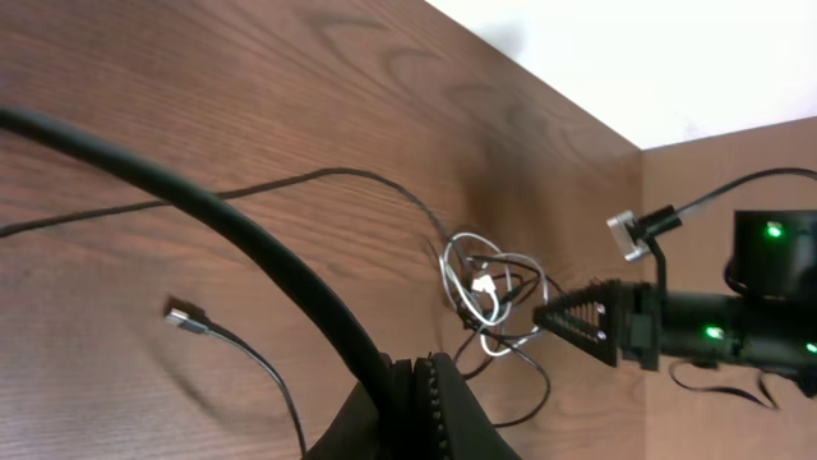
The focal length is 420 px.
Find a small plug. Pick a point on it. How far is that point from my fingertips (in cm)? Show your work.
Where the fingertips would meet: pixel (407, 377), depth ≈ 9.5 cm
Small plug: pixel (185, 314), depth ≈ 31.7 cm
Ahead = object depth − fingertip depth = 31.7 − 9.5 = 22.2 cm
Right of the fingertips ≈ -17.3 cm
Down from the fingertips ≈ 3.1 cm
Straight-line distance = √(ahead² + right² + down²) = √(22.2² + (-17.3)² + 3.1²) = 28.3 cm
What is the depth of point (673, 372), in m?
0.89
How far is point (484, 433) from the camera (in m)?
0.06
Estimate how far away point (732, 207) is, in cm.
84.9
